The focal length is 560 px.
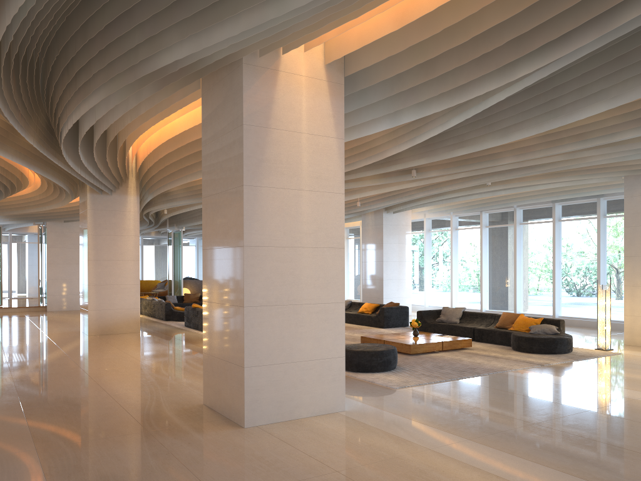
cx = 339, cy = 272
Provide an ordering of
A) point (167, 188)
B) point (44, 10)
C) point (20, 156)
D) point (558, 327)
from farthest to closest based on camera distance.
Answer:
point (167, 188) → point (558, 327) → point (20, 156) → point (44, 10)

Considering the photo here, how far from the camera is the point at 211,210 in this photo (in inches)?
255

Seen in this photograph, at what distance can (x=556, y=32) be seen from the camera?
15.4 feet

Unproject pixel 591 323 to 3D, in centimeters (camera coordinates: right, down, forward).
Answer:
(682, 138, 1506)

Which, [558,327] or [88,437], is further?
[558,327]

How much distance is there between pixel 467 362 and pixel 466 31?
5.93 meters

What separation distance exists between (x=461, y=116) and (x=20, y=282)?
1080 inches

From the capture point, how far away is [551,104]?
7.11 meters

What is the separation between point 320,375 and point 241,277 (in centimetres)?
144

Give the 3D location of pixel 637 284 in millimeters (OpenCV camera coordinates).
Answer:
(6196, 238, 11550)

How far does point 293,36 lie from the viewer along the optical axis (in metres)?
5.35

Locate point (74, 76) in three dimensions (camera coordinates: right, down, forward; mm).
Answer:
(-3017, -2236, 6321)

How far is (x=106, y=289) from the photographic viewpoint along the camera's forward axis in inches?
550

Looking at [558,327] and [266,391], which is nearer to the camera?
[266,391]

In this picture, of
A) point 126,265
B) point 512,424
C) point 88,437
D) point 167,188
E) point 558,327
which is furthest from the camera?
point 126,265

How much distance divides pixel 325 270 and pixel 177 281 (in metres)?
20.5

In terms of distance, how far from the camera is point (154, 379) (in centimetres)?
824

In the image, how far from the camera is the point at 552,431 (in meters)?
5.56

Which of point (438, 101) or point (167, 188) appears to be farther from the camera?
point (167, 188)

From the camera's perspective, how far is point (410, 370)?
884 cm

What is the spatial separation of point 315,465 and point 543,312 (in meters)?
13.5

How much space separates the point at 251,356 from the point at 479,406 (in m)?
2.80

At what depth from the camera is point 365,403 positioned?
22.1ft
